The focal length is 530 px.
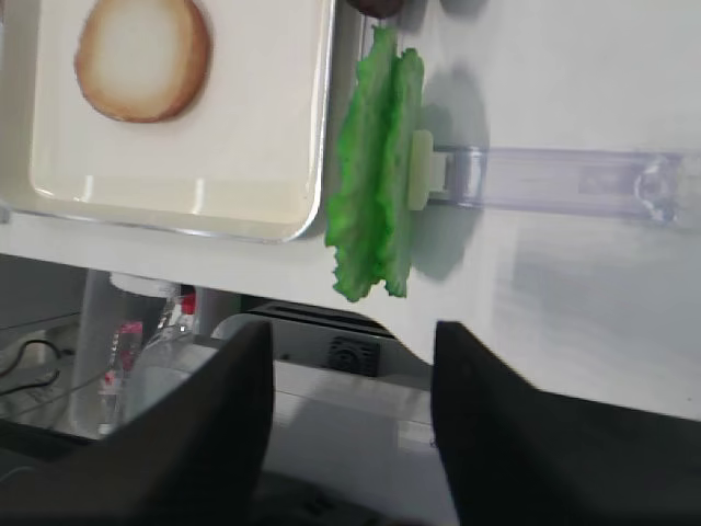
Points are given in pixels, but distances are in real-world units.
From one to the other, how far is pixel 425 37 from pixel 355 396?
39.1 centimetres

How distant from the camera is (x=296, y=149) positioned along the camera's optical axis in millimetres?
337

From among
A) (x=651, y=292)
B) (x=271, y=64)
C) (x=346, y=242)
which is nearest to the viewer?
(x=346, y=242)

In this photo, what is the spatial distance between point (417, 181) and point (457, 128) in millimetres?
66

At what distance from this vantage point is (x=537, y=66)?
0.954 ft

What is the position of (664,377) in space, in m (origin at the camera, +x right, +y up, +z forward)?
(0.161, -0.068, 0.279)

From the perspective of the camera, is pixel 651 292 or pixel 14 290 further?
pixel 14 290

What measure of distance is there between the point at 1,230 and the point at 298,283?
252mm

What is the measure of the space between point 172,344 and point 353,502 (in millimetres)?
279

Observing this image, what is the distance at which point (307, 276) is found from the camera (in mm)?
340

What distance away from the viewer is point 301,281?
0.341 metres

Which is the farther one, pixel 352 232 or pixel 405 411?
pixel 405 411

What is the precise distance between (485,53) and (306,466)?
47.2 centimetres

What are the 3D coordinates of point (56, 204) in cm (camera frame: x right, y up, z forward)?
(-21.6, 3.0, 39.2)

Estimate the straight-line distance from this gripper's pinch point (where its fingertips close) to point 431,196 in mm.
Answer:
199

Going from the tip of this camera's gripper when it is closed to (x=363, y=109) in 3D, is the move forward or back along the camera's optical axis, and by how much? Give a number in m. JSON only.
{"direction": "forward", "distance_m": 0.075}

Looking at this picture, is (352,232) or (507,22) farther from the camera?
(507,22)

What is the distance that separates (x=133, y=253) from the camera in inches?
14.92

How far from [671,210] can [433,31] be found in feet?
0.526

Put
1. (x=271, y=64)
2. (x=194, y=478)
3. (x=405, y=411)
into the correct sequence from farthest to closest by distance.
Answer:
(x=405, y=411), (x=271, y=64), (x=194, y=478)

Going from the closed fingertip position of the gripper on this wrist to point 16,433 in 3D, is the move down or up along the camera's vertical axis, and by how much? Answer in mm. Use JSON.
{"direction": "down", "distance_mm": 138}

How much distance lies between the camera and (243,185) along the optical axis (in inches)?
13.71

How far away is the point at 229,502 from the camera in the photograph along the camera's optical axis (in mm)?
85

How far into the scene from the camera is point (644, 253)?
0.279 meters

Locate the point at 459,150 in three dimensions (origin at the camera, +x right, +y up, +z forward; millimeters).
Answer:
(60, 55, 305)

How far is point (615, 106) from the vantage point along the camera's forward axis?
28.0cm

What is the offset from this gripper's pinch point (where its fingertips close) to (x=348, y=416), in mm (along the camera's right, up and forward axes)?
(-5, -158, 452)
